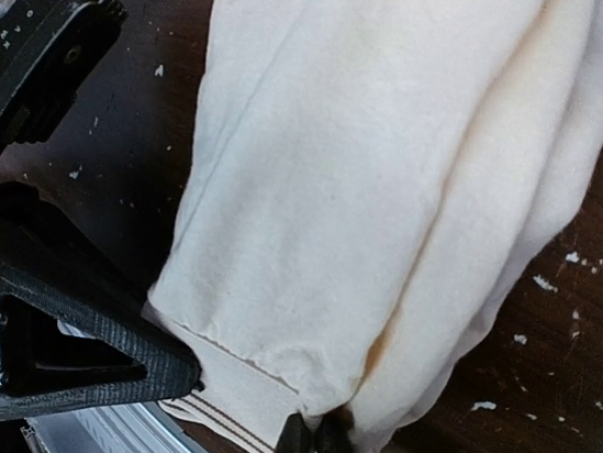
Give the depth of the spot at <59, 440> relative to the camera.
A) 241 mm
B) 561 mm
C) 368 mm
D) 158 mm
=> C
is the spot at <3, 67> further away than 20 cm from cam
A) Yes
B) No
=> B
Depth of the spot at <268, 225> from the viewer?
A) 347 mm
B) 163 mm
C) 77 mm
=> C
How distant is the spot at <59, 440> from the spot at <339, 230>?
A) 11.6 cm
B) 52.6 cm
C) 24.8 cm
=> B
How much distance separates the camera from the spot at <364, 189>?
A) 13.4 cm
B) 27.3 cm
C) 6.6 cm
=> C
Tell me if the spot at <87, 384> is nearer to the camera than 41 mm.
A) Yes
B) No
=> B
